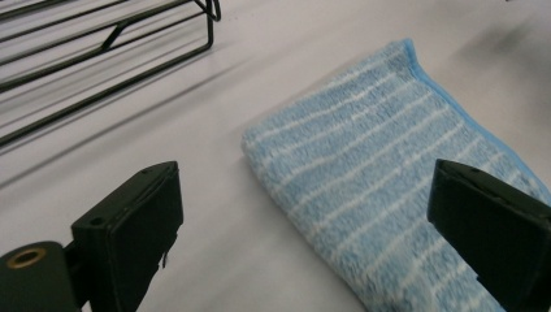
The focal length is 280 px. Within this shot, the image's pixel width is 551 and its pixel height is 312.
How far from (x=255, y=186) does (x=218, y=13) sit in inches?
6.16

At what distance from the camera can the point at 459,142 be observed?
178 mm

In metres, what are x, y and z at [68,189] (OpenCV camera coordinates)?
(-0.115, 0.018, 0.155)

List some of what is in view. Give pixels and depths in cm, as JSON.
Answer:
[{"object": "towel", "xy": [390, 176], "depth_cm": 16.0}]

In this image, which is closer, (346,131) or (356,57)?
(346,131)

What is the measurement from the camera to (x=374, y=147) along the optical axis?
6.59 inches

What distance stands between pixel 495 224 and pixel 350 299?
95 mm

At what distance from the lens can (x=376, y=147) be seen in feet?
0.55

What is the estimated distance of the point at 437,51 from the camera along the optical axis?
251 millimetres

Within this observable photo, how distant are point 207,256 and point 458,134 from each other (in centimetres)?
17.1

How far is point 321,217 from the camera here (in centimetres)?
13.9

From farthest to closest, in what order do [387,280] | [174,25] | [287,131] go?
[174,25] → [287,131] → [387,280]

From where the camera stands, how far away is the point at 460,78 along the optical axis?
0.778 ft

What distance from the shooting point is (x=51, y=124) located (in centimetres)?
17.2

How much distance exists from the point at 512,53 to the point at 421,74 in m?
0.14

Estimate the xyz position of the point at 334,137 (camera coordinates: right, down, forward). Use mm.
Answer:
(35, -11, 168)

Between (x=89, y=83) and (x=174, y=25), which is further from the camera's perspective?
(x=174, y=25)

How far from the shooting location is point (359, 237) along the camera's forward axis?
0.452ft
